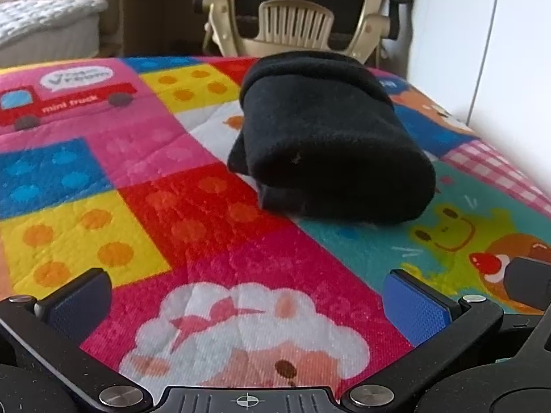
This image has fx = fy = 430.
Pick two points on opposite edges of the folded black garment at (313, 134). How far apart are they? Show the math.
Physical size ≈ 12.7 cm
Opposite edges: (240, 128), (418, 145)
Size in the image = √((418 - 240)² + (145 - 128)²) = 179 px
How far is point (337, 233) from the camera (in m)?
0.291
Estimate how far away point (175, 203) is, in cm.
30.8
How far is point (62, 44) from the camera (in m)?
1.063
